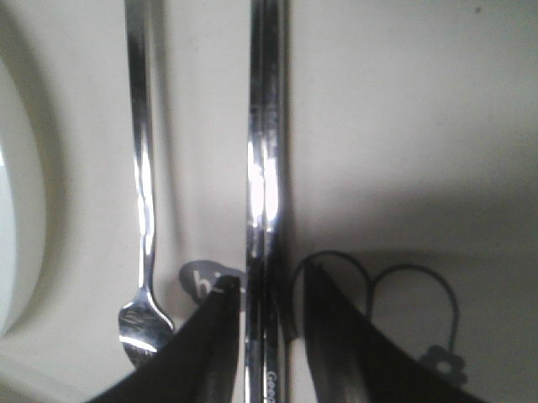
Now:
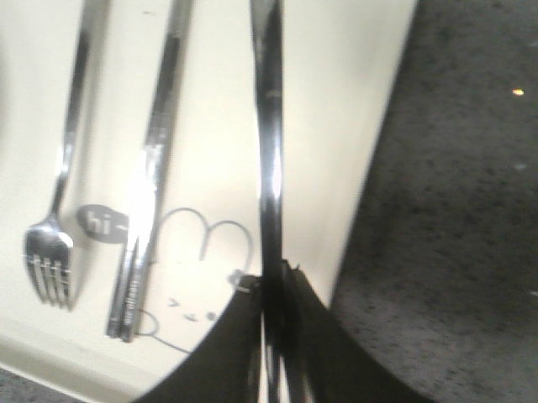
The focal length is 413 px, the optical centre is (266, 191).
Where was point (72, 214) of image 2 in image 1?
[173, 277]
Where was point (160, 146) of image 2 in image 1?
[273, 160]
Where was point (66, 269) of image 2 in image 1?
hidden
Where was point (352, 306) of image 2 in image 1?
out of view
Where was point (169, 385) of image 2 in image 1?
on the gripper
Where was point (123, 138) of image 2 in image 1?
[218, 160]
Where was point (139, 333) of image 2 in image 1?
out of view
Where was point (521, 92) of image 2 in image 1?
out of view
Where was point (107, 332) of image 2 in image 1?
out of view
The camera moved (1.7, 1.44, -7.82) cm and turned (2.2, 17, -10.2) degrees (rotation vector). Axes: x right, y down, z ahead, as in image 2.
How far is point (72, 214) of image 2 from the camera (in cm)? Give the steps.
In image 1: (173, 277)
Lens distortion: small
Corrected for the turn = (173, 277) rotated by (-2.2, -17, 10.2) degrees = (11, 274)
Parallax in x = 11 - 72 = -61 px
Pixels from centre = 11 - 266 = -255 px
Depth = (focal length * move right - pixels from centre * move ahead) / parallax = (413 * 1.7 - (-255) * (-7.82)) / (-61) = (702.1 - 1994.1) / (-61) = -1292 / (-61) = 21.2 cm
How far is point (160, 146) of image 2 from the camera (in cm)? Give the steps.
In image 1: (273, 160)
Lens distortion: small
Corrected for the turn = (273, 160) rotated by (-2.2, -17, 10.2) degrees = (152, 166)
Parallax in y = 166 - 146 = 20 px
Pixels from centre = 166 - 191 = -25 px
Depth = (focal length * move down - pixels from centre * move ahead) / parallax = (413 * 1.44 - (-25) * (-7.82)) / 20 = (594.72 - 195.5) / 20 = 399.22 / 20 = 20.0 cm
